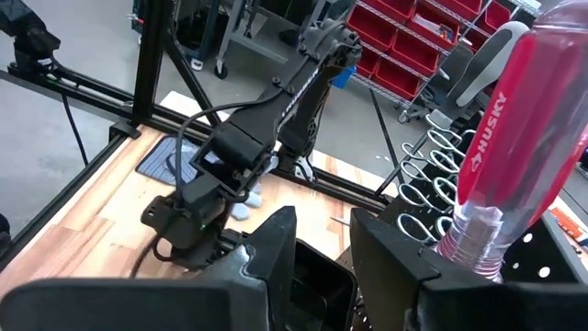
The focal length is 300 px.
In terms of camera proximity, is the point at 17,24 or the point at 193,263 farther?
the point at 17,24

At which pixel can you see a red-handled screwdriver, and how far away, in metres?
(510, 138), 0.092 metres

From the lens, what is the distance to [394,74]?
3377 mm

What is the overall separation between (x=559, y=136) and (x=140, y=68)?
27.58 inches

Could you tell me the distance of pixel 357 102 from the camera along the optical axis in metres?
3.508

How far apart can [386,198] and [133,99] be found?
708mm

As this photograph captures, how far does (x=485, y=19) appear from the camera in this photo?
3382 mm

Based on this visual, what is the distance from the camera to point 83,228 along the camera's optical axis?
1.567ft

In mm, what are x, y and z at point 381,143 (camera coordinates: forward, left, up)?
(2934, -854, 229)

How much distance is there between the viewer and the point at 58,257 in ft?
1.418

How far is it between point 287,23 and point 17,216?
292.6 centimetres

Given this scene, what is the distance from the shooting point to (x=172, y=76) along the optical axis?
227.7 centimetres

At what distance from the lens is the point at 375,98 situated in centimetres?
370.2

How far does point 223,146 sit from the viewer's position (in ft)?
1.244

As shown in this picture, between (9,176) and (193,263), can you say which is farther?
(9,176)

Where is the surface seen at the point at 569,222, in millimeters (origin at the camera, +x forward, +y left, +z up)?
(1249, -1165, -238)

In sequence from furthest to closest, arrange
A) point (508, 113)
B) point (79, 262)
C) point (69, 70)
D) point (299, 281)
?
point (69, 70)
point (79, 262)
point (299, 281)
point (508, 113)

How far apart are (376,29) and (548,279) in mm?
3472
